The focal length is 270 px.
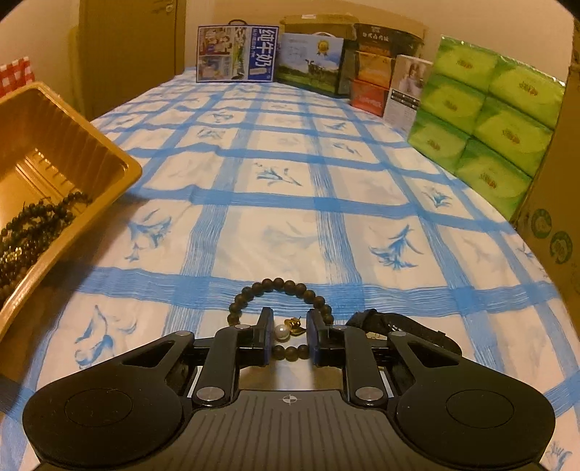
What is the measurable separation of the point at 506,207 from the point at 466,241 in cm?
15.3

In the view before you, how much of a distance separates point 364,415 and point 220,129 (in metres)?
0.462

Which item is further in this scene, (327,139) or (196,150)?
(327,139)

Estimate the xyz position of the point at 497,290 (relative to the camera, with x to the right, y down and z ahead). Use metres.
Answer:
(0.203, 0.039, 0.204)

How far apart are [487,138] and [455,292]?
302 millimetres

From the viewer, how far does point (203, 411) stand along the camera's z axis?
0.049m

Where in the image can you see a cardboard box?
(555, 203)

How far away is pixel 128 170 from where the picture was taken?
0.719 feet

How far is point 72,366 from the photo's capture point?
0.120 m

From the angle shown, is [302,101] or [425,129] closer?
[425,129]

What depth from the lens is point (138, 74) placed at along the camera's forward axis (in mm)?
1438

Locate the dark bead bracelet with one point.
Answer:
(279, 284)

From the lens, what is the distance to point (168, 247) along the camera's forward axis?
0.208 m

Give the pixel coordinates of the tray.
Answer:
(65, 145)

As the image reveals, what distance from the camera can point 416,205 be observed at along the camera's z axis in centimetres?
29.8

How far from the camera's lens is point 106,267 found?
7.22 inches

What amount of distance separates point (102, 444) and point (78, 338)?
0.494 feet

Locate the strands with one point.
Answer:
(33, 225)

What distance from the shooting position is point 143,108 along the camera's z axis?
53.3cm

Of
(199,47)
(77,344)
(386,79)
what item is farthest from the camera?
(199,47)

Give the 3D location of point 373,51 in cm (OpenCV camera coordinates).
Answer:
(22.4, -52.9, 55.4)
